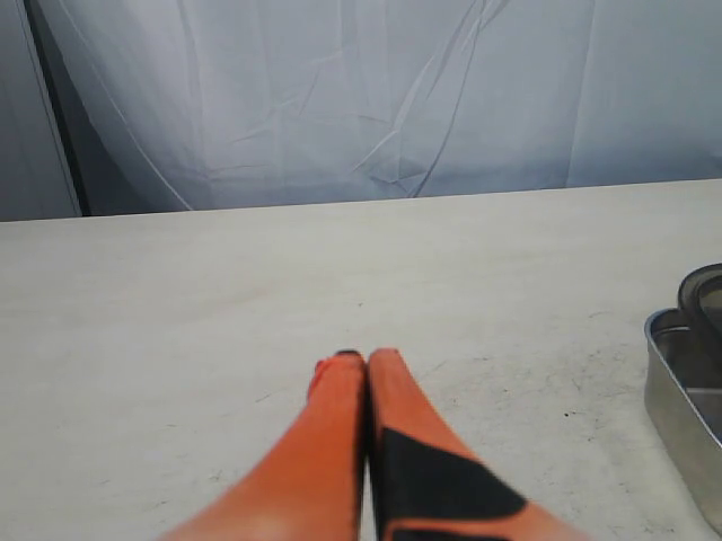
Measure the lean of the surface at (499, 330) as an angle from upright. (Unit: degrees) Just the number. 90
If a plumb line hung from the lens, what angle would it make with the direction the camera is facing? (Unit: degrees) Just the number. 60
